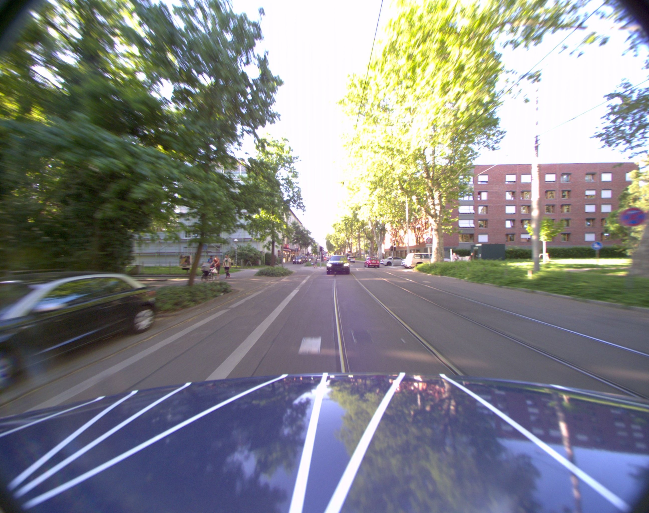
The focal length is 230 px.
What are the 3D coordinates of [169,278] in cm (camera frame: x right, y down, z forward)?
(-1205, 151, 1758)

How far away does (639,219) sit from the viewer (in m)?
6.81

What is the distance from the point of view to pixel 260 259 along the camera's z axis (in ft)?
105

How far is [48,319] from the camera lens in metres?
3.26

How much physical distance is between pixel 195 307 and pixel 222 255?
30.0 metres

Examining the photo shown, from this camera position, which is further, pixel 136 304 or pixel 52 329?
pixel 136 304

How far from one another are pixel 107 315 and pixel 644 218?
13.9m

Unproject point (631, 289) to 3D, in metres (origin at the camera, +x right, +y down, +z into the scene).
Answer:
(9.54, 0.96, 7.12)

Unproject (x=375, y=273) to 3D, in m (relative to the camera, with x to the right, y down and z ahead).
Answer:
(4.50, 1.30, 20.55)

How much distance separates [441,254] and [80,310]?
79.1 feet

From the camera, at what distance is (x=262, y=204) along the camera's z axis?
11.4m

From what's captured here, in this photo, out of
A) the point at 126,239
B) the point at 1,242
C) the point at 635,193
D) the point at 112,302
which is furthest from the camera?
the point at 635,193

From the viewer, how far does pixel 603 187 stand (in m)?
48.3

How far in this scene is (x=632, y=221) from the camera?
6895 mm

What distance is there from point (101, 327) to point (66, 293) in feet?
2.64

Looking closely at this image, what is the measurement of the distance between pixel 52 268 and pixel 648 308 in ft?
67.3

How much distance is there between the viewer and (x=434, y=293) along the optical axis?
32.2ft

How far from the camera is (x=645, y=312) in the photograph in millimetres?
6210

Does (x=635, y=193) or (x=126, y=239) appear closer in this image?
(x=126, y=239)

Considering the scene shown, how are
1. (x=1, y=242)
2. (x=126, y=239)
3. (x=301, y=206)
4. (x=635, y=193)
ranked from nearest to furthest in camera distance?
(x=1, y=242) → (x=126, y=239) → (x=301, y=206) → (x=635, y=193)

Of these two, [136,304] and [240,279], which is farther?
[240,279]

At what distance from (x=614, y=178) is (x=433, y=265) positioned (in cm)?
6088

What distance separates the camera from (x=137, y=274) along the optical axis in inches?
743
